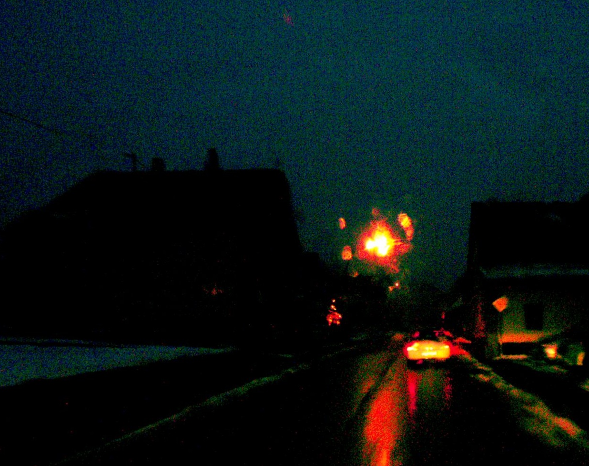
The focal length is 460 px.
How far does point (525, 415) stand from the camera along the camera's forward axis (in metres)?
5.97

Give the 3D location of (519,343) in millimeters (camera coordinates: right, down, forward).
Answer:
(8828, 4175, 16658)

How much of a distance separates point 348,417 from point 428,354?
8572 millimetres

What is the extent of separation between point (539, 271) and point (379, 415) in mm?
12897

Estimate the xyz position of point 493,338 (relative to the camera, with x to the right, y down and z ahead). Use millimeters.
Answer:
(7884, 3999, 17064)

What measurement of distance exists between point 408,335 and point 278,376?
4.82m

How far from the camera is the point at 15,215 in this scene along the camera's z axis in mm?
30406

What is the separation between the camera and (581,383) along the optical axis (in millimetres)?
8542

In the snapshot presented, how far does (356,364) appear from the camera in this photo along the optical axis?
17.1m

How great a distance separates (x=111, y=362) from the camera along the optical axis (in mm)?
11493

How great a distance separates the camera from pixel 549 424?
5585mm

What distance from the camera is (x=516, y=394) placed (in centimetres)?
769

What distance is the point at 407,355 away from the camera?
15.3 metres

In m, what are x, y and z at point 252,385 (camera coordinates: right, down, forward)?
(-0.99, 3.57, 11.32)

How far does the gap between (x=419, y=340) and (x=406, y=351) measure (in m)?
0.58

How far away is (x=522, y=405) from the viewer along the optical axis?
694 cm

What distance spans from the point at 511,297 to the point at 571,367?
551cm
